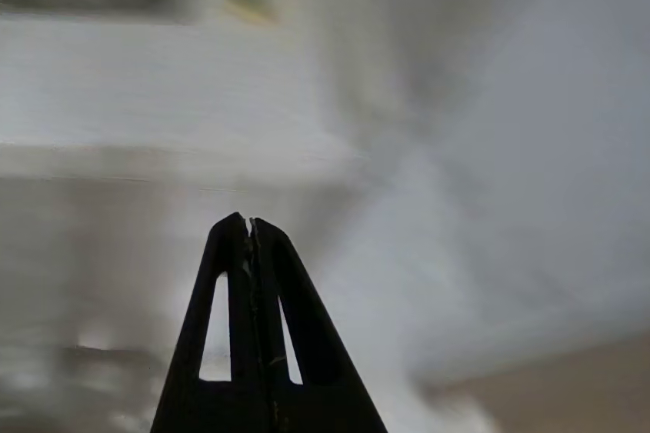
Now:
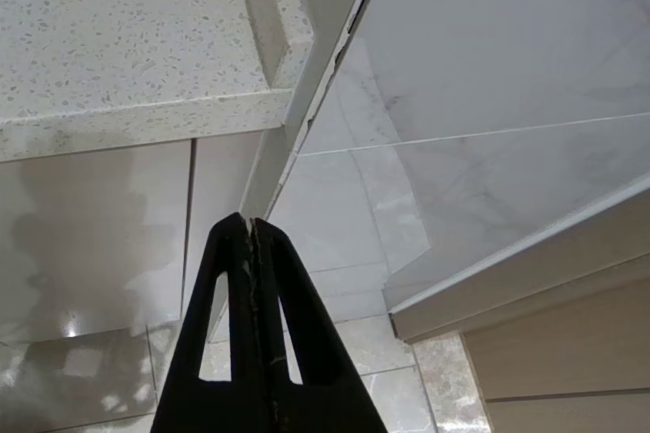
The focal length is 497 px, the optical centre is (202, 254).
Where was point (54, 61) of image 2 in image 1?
[120, 91]
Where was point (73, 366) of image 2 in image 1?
[91, 377]
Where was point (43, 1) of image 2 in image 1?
[117, 35]
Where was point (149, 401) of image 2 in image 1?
hidden
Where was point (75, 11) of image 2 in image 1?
[145, 47]
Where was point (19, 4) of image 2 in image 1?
[95, 35]
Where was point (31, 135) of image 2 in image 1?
[88, 158]
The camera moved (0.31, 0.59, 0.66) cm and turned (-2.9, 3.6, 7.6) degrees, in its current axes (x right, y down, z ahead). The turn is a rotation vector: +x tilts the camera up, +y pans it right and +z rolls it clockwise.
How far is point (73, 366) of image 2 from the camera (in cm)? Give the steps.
In image 1: (91, 377)
Lens distortion: small
With the camera's turn undone = (91, 377) rotated by (2.9, -3.6, -7.6) degrees = (75, 368)
Disparity in x = 75 - 73 = 2 px, too small to triangulate
Depth: about 103.8 cm
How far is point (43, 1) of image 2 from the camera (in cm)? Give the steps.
In image 1: (117, 35)
Lens distortion: small
With the camera's turn undone = (117, 35) rotated by (2.9, -3.6, -7.6) degrees = (51, 17)
Disparity in y = 17 - 1 = 16 px
Pixels from centre = 17 - 254 = -237 px
Depth = (focal length * move down - pixels from centre * move ahead) / disparity = (497 * 0.59 - (-237) * 0.66) / 16 = (293.23 - (-156.42)) / 16 = 449.65 / 16 = 28.1 cm
